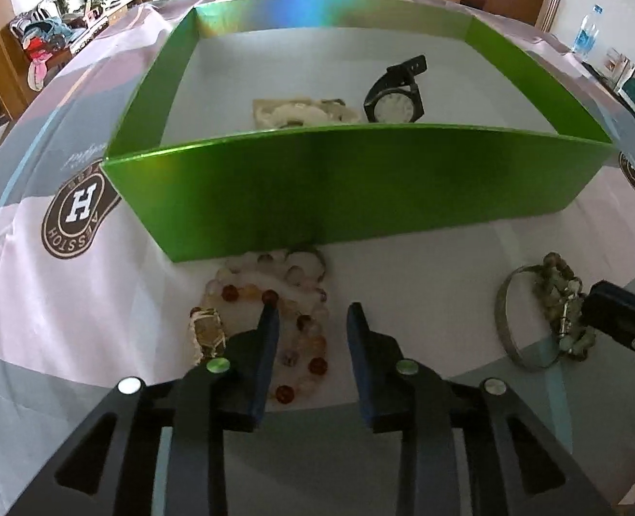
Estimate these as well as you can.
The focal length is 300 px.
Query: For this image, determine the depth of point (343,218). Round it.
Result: It's 13 centimeters away.
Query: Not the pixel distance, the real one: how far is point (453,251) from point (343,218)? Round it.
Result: It comes to 7 centimeters.
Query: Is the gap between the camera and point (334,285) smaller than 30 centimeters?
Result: yes
